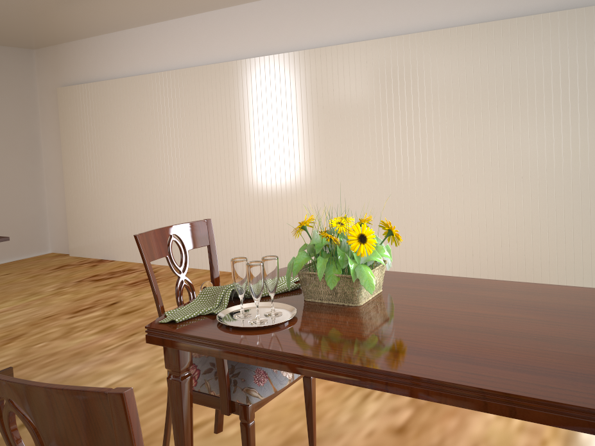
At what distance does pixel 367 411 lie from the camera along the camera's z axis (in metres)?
2.58

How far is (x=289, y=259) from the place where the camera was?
501 cm

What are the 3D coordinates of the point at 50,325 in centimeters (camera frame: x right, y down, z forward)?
(-174, 71, 405)

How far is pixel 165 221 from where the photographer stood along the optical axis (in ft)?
18.8

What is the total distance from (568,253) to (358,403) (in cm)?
202

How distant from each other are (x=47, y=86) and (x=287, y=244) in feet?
12.2

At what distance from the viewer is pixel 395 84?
14.0 ft

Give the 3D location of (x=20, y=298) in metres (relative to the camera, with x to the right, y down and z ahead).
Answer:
(-2.34, 0.63, 4.83)

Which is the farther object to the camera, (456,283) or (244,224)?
(244,224)

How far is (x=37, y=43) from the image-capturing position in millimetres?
6214

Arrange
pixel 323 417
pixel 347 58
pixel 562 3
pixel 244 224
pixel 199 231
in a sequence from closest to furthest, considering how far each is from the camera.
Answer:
pixel 199 231 < pixel 323 417 < pixel 562 3 < pixel 347 58 < pixel 244 224

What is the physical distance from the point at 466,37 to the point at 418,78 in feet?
1.45

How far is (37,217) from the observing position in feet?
22.2

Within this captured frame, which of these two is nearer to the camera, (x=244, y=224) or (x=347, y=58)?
(x=347, y=58)

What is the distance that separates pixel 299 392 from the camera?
2.79 m

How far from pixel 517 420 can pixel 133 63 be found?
4901 millimetres

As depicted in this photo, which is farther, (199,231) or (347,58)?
(347,58)

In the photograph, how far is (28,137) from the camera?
6602 millimetres

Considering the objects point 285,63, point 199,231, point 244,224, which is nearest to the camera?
point 199,231

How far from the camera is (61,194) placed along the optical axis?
6.68 m

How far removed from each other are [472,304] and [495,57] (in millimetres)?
2897

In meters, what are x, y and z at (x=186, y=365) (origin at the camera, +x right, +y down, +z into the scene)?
(-0.27, 0.35, 1.43)

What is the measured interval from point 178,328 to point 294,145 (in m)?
3.55
